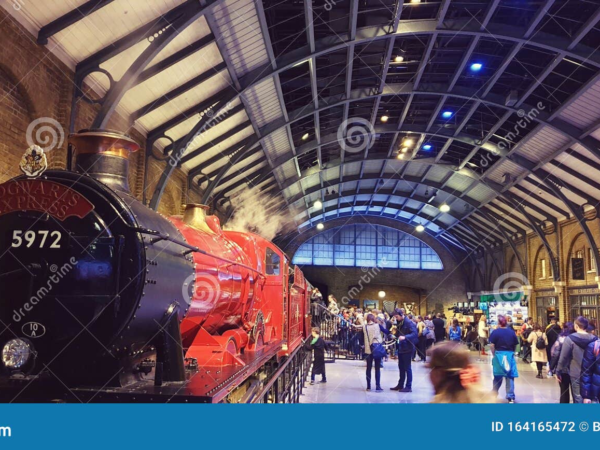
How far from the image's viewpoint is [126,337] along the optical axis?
122 inches

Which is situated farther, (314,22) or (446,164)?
(446,164)

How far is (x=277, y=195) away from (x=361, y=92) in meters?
7.88

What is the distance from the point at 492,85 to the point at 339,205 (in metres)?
16.1

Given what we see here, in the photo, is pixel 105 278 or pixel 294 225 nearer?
pixel 105 278

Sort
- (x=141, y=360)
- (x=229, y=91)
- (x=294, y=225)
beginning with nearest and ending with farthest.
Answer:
(x=141, y=360) → (x=229, y=91) → (x=294, y=225)

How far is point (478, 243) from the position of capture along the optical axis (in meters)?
32.0

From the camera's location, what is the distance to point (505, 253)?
29.4 metres

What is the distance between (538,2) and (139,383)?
11.7 m

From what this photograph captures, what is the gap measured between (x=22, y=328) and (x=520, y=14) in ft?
41.4

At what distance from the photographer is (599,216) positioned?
1887 cm

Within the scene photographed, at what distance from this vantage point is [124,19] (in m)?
7.83

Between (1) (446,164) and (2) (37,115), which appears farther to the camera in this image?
(1) (446,164)

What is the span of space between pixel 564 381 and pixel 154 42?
807 centimetres

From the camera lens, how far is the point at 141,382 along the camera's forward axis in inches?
129

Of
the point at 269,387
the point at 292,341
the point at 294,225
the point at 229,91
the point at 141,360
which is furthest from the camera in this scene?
the point at 294,225

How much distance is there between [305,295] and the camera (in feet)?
44.6

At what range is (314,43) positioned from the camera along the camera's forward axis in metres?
11.4

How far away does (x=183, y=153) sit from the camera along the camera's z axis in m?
11.0

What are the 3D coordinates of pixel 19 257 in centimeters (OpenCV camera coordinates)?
(-170, 20, 309)

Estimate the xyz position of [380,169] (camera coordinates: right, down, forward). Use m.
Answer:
(3.70, -2.55, 24.33)

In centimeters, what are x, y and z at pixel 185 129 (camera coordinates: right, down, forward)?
(-266, -223, 1206)

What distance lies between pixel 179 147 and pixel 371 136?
958 centimetres
